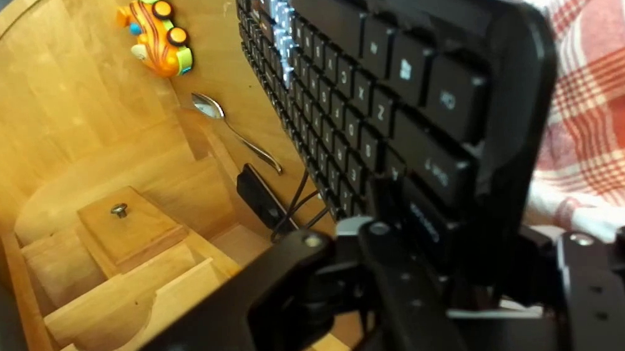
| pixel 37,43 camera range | 70.4 centimetres |
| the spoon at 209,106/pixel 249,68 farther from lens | the spoon at 209,106 |
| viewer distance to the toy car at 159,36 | 66.5 centimetres |
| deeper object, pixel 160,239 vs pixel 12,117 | pixel 12,117 |
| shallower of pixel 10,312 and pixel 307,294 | pixel 307,294 |
